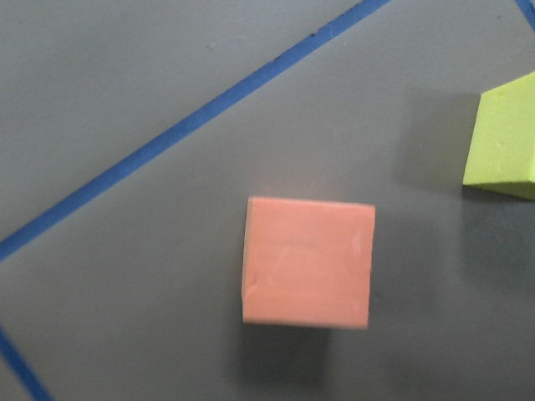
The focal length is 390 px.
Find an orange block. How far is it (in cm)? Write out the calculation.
Pixel: (307, 252)
Endpoints: (244, 259), (370, 267)
Apparent span = √((370 − 244)² + (267 − 259)²) = 126 px
True span ≈ 6.2 cm
Depth = focal length × true span ÷ apparent span = 390 × 6.2 ÷ 126 = 19.2 cm
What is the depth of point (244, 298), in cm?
18.8
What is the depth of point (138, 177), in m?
0.241
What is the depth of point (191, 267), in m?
0.244
